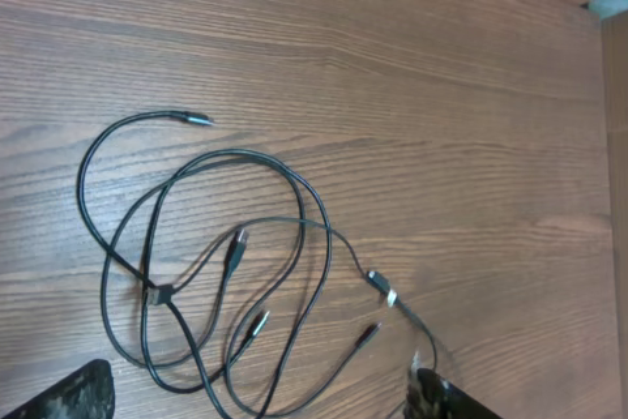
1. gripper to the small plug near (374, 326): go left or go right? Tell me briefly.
right
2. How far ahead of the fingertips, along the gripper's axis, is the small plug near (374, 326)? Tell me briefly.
Approx. 33.6 centimetres.
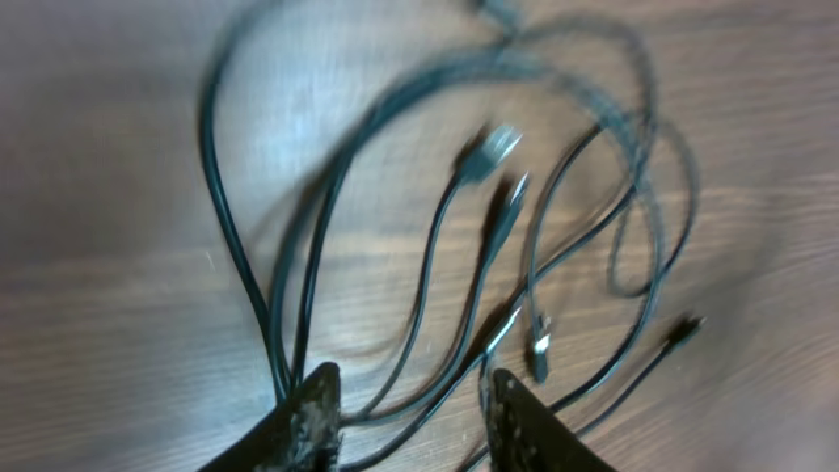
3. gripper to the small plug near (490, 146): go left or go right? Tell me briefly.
right
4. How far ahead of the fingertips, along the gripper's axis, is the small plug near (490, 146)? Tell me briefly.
Approx. 14.3 centimetres.
